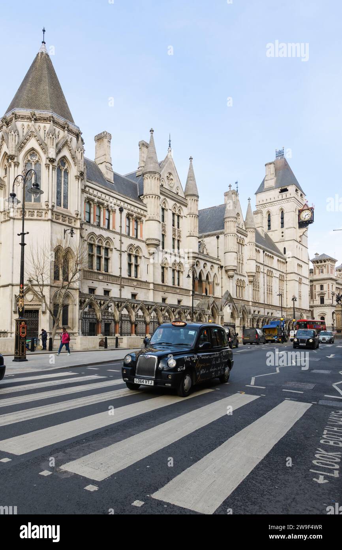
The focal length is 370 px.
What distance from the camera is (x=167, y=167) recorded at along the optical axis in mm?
47406

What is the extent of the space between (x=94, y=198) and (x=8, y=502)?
34.3m

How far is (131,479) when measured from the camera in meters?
4.04

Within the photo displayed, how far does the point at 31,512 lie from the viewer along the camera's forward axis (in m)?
3.37

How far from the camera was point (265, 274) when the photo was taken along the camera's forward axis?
249 feet

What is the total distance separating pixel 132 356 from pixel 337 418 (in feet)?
14.8

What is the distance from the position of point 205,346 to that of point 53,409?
4.05 meters

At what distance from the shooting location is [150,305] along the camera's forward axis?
38781 millimetres

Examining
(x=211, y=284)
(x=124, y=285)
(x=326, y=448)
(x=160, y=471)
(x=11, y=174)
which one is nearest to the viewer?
(x=160, y=471)

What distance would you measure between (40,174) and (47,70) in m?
10.2

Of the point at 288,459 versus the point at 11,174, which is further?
the point at 11,174

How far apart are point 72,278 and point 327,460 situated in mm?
24029

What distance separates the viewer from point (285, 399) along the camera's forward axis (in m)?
8.82

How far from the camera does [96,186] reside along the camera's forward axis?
3616 centimetres

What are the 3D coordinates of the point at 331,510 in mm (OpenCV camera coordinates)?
(1535, 2243, 3574)

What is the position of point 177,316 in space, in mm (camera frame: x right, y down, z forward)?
(763, 4831, 43875)

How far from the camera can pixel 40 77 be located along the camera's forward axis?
107 feet

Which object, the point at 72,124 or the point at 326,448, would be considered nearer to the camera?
the point at 326,448

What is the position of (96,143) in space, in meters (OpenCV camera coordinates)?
(-8.35, -14.60, 41.81)

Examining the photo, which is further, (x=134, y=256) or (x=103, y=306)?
(x=134, y=256)

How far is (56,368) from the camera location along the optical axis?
46.1ft

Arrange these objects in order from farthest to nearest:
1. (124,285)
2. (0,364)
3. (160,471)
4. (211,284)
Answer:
(211,284) > (124,285) > (0,364) > (160,471)

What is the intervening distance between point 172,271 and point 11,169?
22.5 meters
